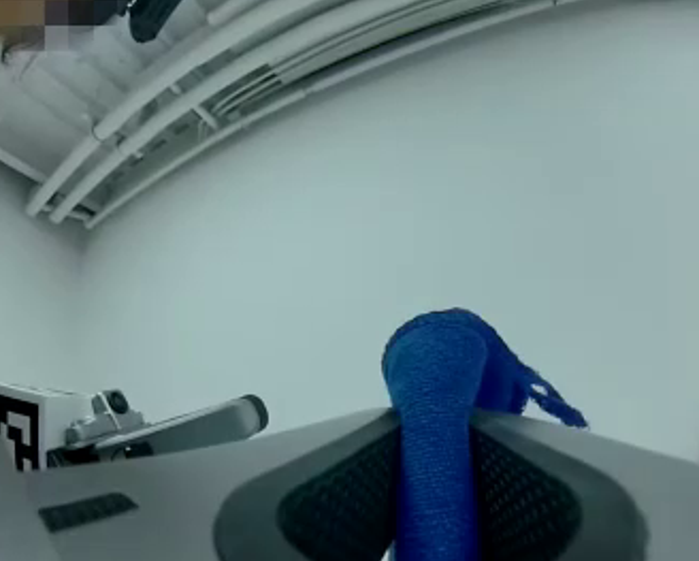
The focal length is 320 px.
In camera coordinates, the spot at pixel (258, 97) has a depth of 1.7 metres.
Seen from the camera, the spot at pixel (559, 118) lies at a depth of 1.0 metres.
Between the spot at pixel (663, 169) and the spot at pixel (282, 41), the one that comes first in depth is the spot at pixel (663, 169).
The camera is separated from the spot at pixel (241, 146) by 1.8 metres.
